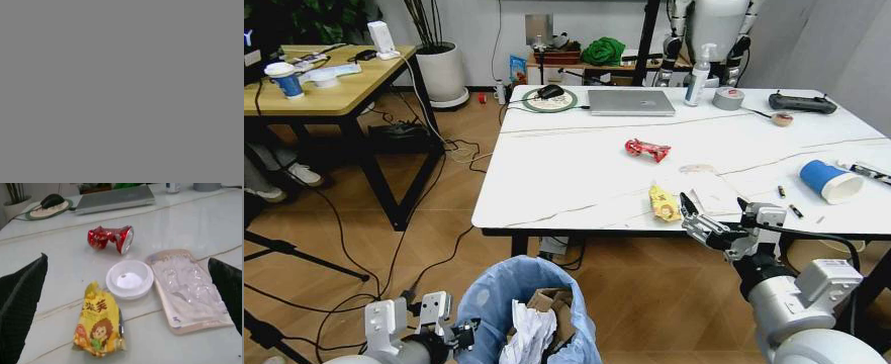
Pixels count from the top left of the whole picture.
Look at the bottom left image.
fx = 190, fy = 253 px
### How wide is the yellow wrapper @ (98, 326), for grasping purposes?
About 2.6 in.

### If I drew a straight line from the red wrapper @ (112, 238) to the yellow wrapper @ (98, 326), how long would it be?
About 8.4 in.

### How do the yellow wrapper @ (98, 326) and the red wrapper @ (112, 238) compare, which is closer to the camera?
The yellow wrapper.

